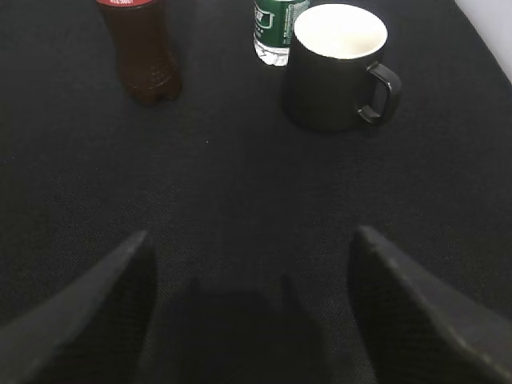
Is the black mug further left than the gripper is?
no
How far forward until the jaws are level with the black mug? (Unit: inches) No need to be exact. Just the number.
10
